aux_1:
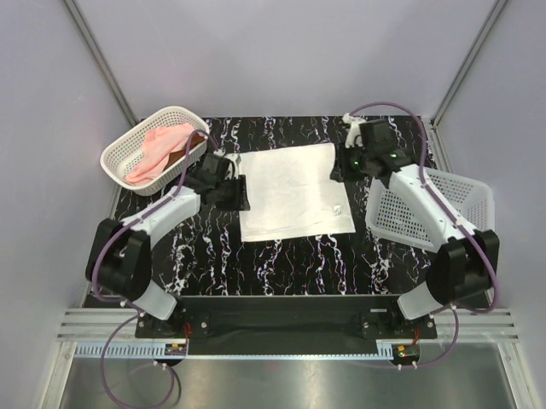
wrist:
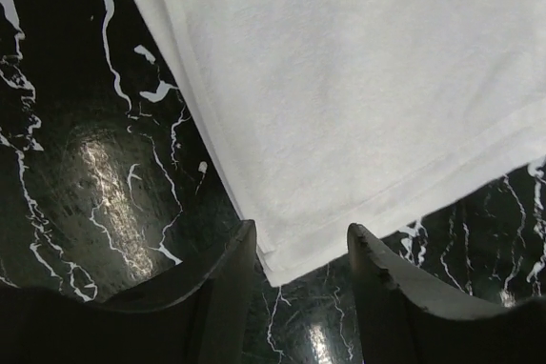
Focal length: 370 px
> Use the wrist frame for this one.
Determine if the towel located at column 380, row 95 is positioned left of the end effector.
nope
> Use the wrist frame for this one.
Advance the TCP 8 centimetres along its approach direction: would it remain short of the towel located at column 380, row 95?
yep
